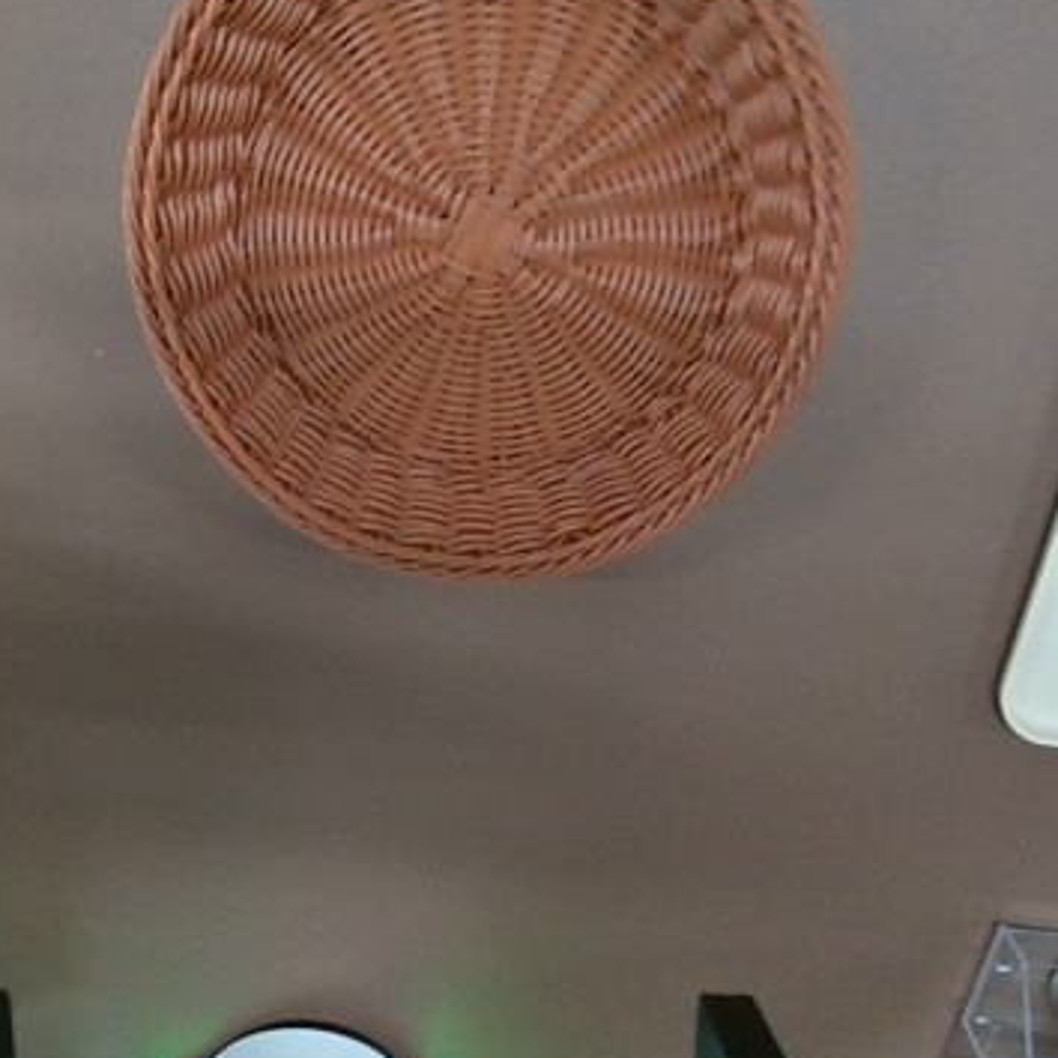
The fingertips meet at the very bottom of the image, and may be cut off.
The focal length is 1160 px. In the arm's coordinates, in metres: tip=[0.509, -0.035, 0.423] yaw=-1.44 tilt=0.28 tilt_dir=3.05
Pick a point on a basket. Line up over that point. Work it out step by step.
Basket: pixel (488, 222)
Going straight down, the gripper lands at: (471, 375)
Gap right in the picture ≈ 0.008 m
Gap up in the picture ≈ 0.068 m
Picture right, in the arm's axes = (cos(yaw), sin(yaw)) = (cos(-1.44), sin(-1.44)) = (0.130, -0.991)
Picture up, in the arm's axes = (-sin(yaw), cos(yaw)) = (0.991, 0.130)
Move = gap right × picture right + gap up × picture up = 0.008 × (0.130, -0.991) + 0.068 × (0.991, 0.130) = (0.068, 0.001) m
Target = tip + move = (0.509, -0.035) + (0.068, 0.001) = (0.577, -0.034) m
Distance to move = √(0.068² + 0.001²) = 0.068 m
Lined up already (within 0.02 m)? 0.068 ≥ 0.02, so no
